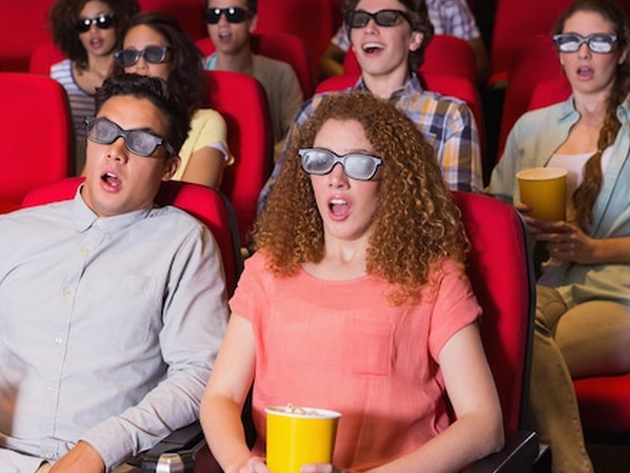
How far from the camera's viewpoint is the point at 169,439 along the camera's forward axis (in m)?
2.08

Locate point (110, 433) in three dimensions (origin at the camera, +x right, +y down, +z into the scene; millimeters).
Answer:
(-327, 316, 2134)

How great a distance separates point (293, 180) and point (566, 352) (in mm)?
802

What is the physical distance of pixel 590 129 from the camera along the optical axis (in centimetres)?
312

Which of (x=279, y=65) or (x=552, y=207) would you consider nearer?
(x=552, y=207)

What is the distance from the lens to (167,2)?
623 centimetres

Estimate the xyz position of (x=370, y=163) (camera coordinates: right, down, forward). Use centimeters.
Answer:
(9, -12, 213)

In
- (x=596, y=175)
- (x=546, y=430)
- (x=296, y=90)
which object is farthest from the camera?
(x=296, y=90)

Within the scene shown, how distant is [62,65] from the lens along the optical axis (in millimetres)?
4432

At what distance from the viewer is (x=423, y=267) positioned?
210 centimetres

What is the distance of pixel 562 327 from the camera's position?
2820mm

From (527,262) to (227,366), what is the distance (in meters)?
0.52

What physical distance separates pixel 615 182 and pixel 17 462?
1480mm

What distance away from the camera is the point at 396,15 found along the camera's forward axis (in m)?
3.38

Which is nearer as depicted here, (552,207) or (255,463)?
(255,463)

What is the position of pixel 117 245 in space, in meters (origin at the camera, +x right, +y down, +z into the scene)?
(-0.35, 0.02, 2.37)

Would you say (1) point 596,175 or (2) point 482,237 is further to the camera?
(1) point 596,175

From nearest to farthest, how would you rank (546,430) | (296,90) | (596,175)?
(546,430) < (596,175) < (296,90)

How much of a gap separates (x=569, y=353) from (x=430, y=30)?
1.06 m

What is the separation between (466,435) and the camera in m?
1.97

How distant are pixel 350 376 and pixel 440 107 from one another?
1.29 m

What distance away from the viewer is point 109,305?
2304 millimetres

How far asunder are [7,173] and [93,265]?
1288 millimetres
